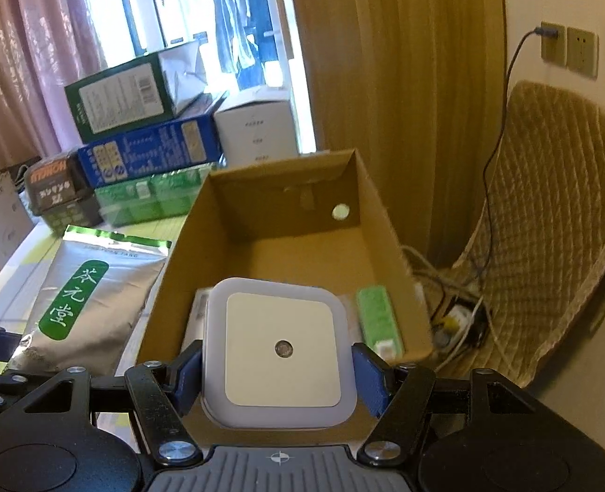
Query: Tell me the distance between the camera and the spot at (28,425). Roughly is fine.
Result: 5 centimeters
Query: Calculate the distance from the spot at (281,457) to the spot at (70,68). Roughly is fine.
Result: 184 centimeters
Query: Find the distance between the spot at (297,308) and the camera. Roughly is fine.
Result: 14 centimeters
